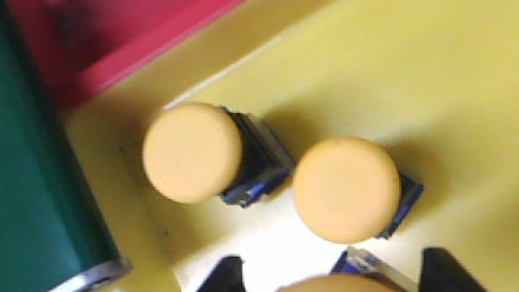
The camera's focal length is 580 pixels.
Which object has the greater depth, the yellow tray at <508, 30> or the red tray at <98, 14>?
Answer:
Looks like the red tray.
